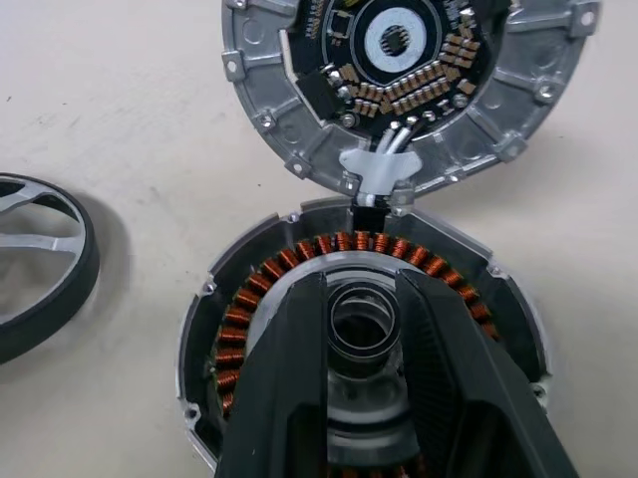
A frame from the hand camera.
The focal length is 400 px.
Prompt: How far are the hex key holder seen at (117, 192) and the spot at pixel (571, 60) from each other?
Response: No hex key holder in view, so I can't say.

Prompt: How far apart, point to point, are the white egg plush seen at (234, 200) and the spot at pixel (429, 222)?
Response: I'd need a view that shows the white egg plush, and this one doesn't.

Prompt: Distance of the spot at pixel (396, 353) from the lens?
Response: 100mm.

